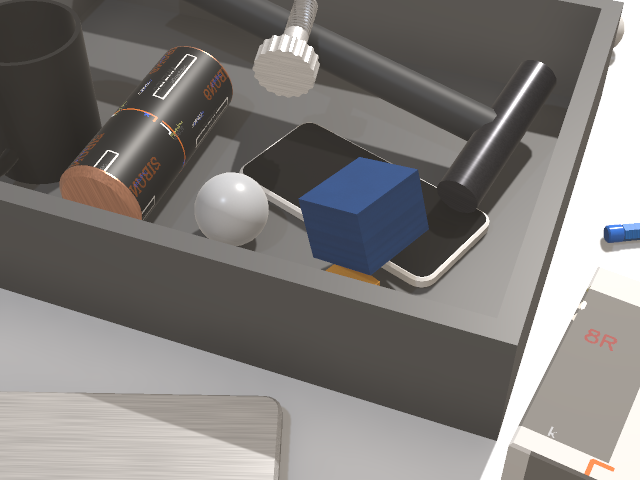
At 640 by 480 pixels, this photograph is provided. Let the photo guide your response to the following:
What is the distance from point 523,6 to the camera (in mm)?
654

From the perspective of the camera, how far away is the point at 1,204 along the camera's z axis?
0.513 m

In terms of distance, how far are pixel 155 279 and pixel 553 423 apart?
0.958 ft

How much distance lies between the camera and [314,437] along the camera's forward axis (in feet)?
1.631

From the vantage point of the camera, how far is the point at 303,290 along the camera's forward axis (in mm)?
471

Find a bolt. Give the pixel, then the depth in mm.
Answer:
(289, 55), 584 mm

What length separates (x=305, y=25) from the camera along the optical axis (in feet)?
2.015

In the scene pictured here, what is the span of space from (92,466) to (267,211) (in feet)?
0.585

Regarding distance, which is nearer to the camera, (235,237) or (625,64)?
(235,237)

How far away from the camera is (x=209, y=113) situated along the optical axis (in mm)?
626

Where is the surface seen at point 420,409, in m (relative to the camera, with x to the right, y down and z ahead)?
(0.050, 0.085, 0.500)

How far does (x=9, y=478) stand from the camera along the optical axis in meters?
0.468

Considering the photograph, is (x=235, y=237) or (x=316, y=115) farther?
(x=316, y=115)

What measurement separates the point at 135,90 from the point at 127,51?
12.5 centimetres

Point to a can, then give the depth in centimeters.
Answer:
[150, 135], 58.3 centimeters

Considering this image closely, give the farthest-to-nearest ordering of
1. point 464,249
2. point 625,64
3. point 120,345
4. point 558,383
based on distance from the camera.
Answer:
point 625,64, point 464,249, point 120,345, point 558,383

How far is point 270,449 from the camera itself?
47.8 centimetres

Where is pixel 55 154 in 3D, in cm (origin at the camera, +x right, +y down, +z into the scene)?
(-16.2, -5.2, 61.3)

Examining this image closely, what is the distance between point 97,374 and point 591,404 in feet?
1.071
